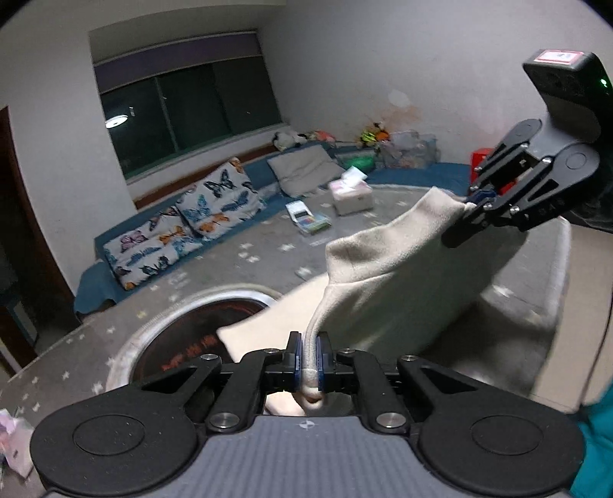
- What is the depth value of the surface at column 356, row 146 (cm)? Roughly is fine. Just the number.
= 246
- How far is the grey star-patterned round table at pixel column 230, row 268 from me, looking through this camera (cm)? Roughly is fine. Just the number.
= 55
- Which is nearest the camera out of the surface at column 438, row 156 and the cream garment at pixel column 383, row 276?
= cream garment at pixel column 383, row 276
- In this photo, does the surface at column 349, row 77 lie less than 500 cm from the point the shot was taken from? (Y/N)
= Y
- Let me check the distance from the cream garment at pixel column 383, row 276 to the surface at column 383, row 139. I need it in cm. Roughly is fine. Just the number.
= 239
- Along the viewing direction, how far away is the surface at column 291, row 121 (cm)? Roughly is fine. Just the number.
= 311
